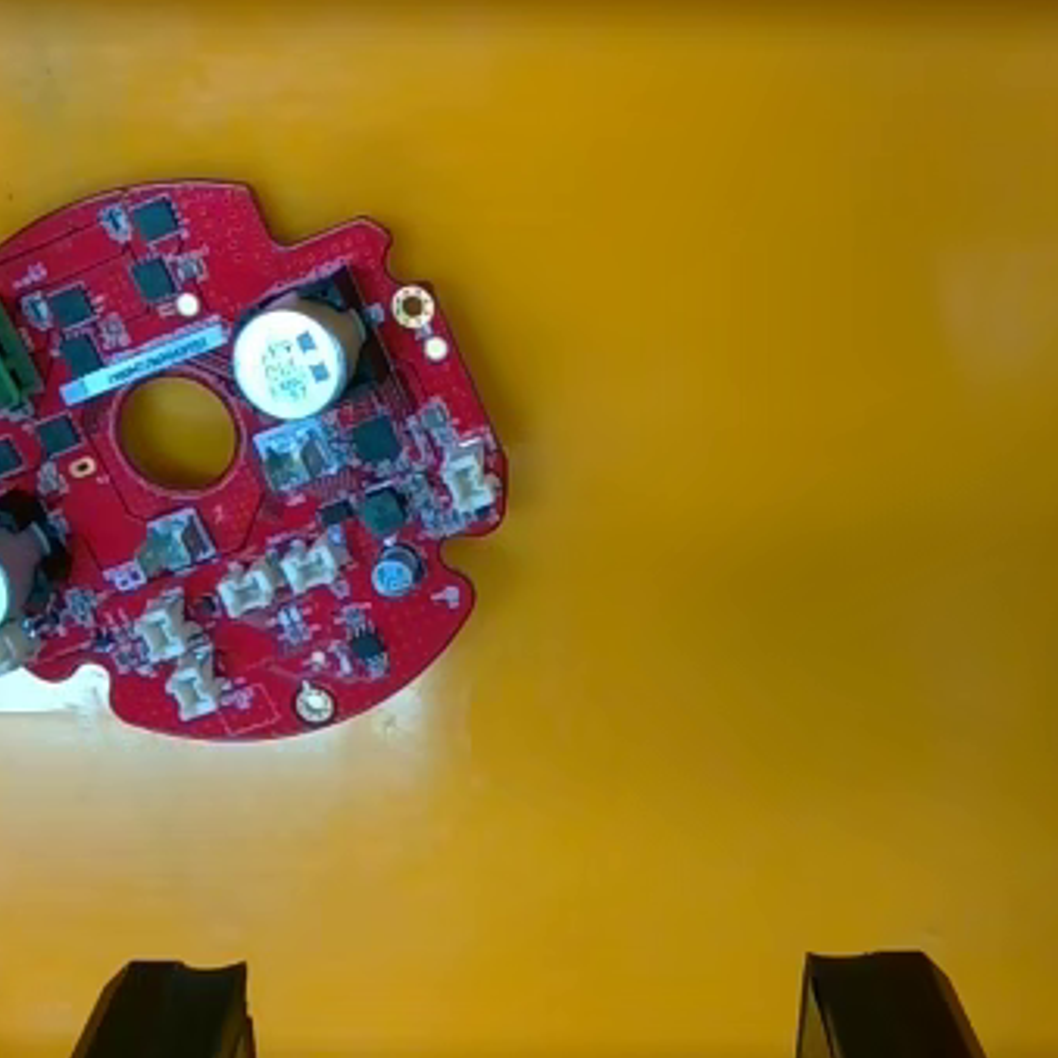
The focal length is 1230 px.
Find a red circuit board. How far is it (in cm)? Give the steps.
Position in the image: (413, 422)
Opposite edges: (91, 200), (314, 726)
Apparent size = √((314 - 91)² + (726 - 200)²) = 571 px
Actual size ≈ 9.0 cm
Depth = focal length · actual size / apparent size = 1230 · 9.0 / 571 = 19.4 cm
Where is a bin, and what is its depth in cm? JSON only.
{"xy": [853, 88], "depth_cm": 17.2}
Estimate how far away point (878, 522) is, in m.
0.203
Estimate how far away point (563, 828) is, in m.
0.234
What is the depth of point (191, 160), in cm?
17.7
